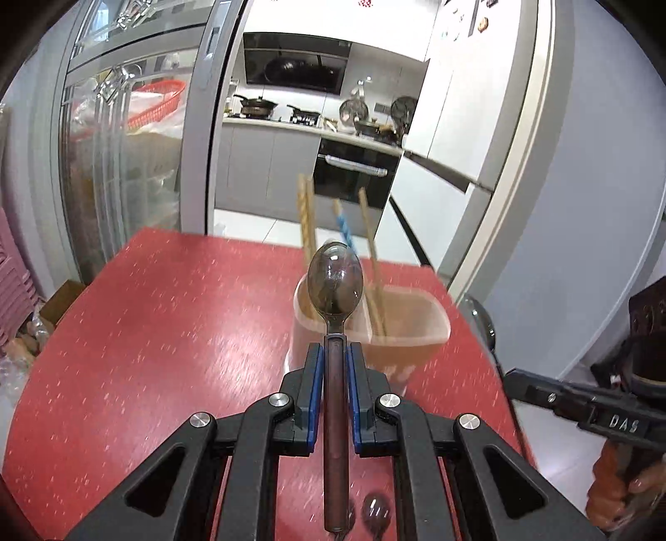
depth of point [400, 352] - 23 centimeters
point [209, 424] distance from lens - 6 centimeters
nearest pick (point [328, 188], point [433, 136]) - Point [433, 136]
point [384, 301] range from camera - 29 centimeters
